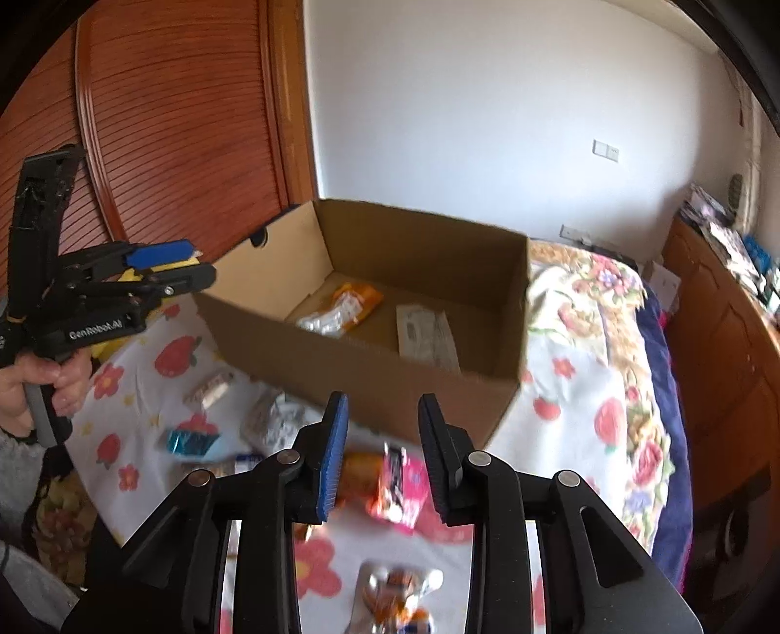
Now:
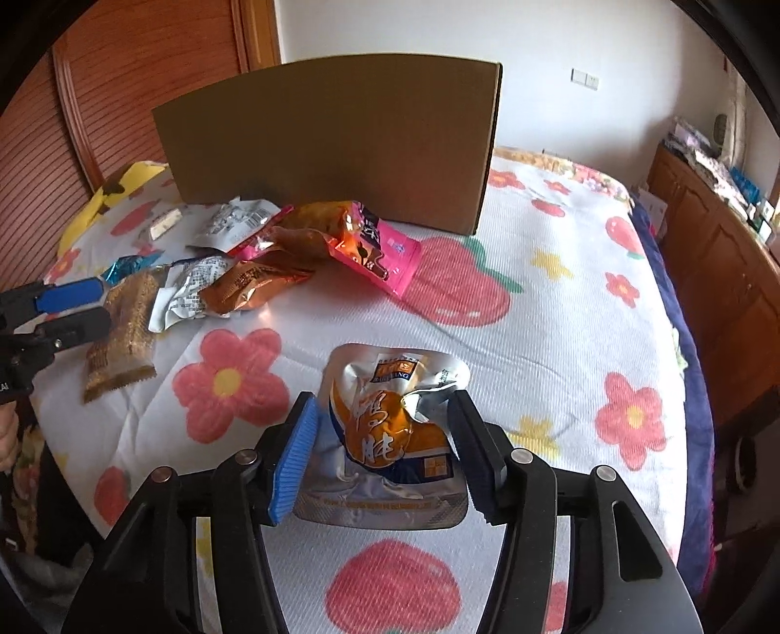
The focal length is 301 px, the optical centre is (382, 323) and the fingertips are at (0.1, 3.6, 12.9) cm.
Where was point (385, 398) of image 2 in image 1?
[395, 601]
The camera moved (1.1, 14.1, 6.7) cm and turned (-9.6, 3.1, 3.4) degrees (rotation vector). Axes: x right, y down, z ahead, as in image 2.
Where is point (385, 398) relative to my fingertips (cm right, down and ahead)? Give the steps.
In image 1: (395, 601)
Lens distortion: too large to triangulate
Estimated depth ~ 10.8 cm
Right of the camera = (x - centre x) * depth / focal length = (385 - 382) * 10.8 / 301 = 0.1 cm
Down from the camera = (y - centre y) * depth / focal length = (398 - 323) * 10.8 / 301 = 2.7 cm
Offset = (right, down, depth) - fingertips = (0.1, 2.7, 10.8) - (0.1, 3.6, 12.9) = (0.0, -0.9, -2.1) cm
Between the fingers? maybe
